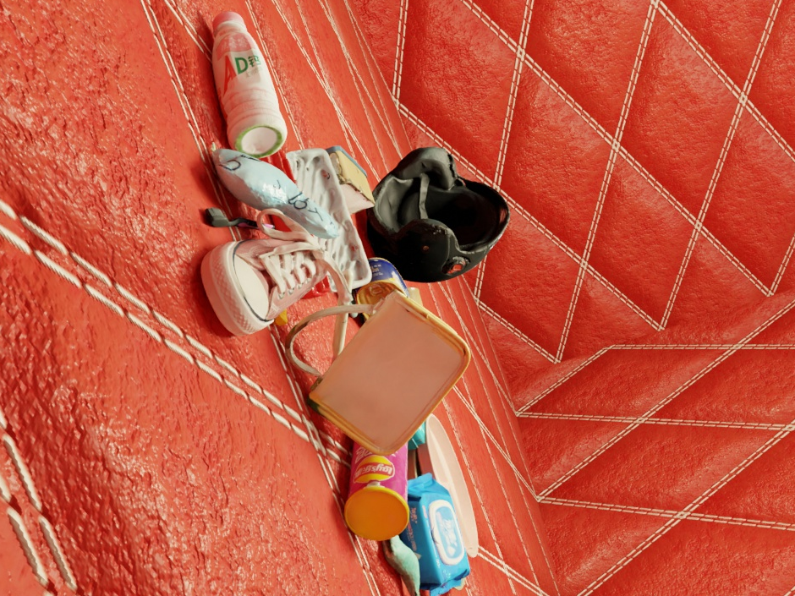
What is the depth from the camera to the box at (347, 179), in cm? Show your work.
Edges: (337, 145), (364, 210)
Real size across the view ≈ 10.5 cm
Size in the image = sqrt((364 - 337)^2 + (210 - 145)^2) = 70 px
Focal length ≈ 780 px
Depth = focal length * real size / size in the image = 780 * 10.5 / 70 = 117.0 cm
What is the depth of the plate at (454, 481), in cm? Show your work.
Edges: (426, 421), (477, 555)
Real size across the view ≈ 22.7 cm
Size in the image = sqrt((477 - 426)^2 + (555 - 421)^2) = 143 px
Depth = focal length * real size / size in the image = 780 * 22.7 / 143 = 123.8 cm
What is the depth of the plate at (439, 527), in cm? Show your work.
Edges: (416, 476), (448, 591)
Real size across the view ≈ 18.6 cm
Size in the image = sqrt((448 - 416)^2 + (591 - 476)^2) = 119 px
Depth = focal length * real size / size in the image = 780 * 18.6 / 119 = 121.9 cm
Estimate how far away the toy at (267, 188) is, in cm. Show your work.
Edges: (214, 166), (337, 223)
Real size across the view ≈ 14.6 cm
Size in the image = sqrt((337 - 214)^2 + (223 - 166)^2) = 136 px
Depth = focal length * real size / size in the image = 780 * 14.6 / 136 = 83.7 cm
